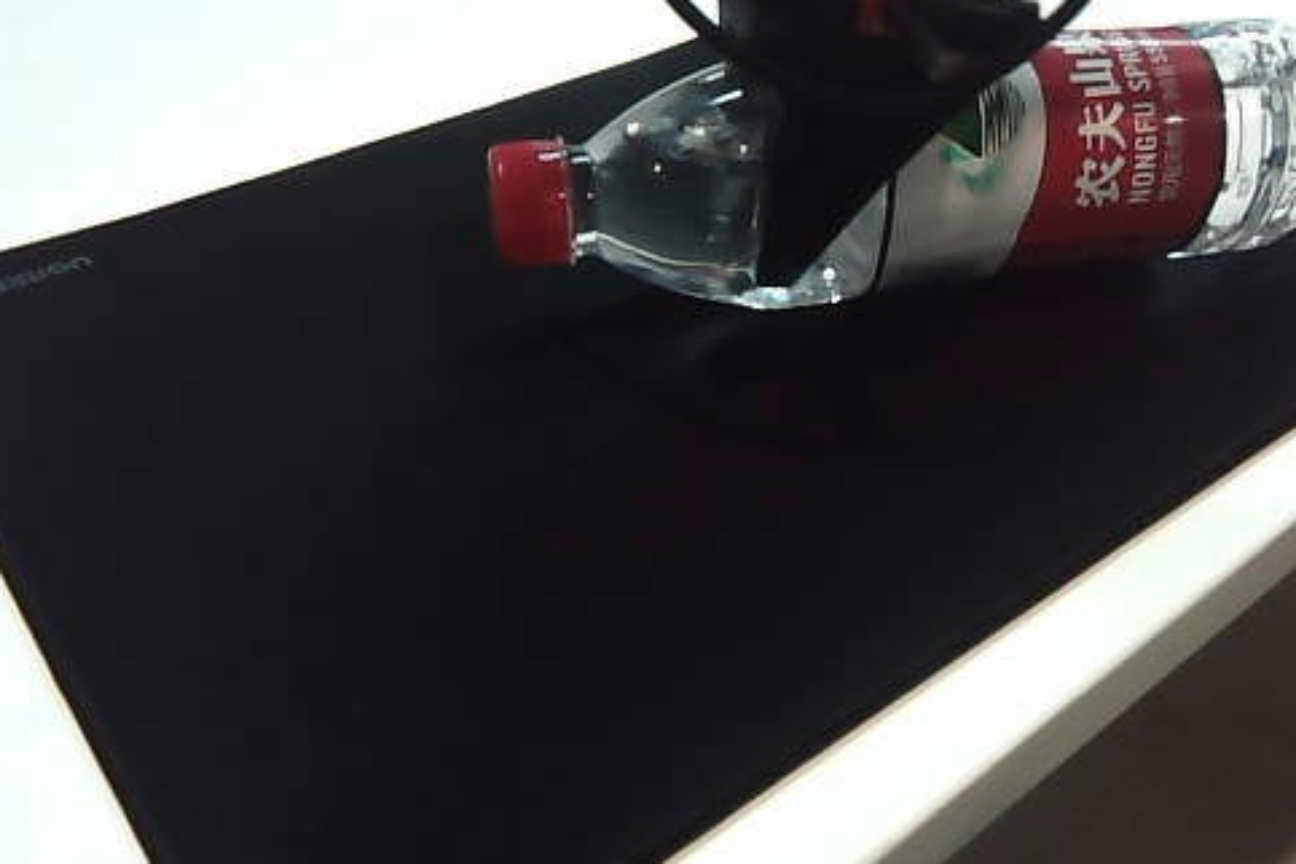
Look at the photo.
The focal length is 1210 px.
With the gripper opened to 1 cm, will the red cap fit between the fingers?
no
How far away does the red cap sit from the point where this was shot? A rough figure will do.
30 cm
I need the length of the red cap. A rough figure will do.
3 cm
